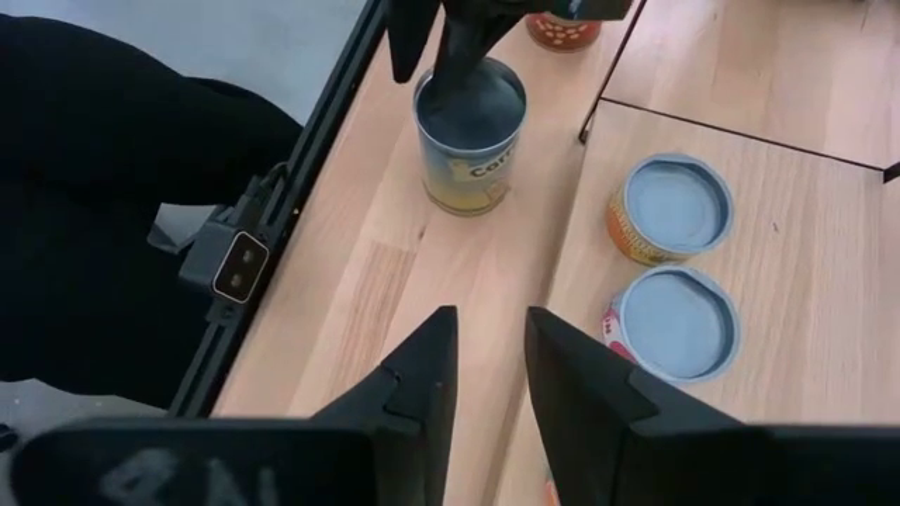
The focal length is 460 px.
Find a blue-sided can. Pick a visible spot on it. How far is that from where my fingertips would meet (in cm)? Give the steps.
Where the fingertips would meet: at (498, 329), depth ≈ 10.9 cm
Blue-sided can: at (470, 121), depth ≈ 26.4 cm
Forward = object depth - fingertip depth = 26.4 - 10.9 = 15.5 cm
Right of the fingertips ≈ -0.1 cm
Down from the fingertips ≈ -9.4 cm
Distance = √(forward² + right² + down²) = √(15.5² + (-0.1)² + (-9.4)²) = 18.1 cm
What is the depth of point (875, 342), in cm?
27.3
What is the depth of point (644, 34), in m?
0.398
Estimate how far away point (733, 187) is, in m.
0.304
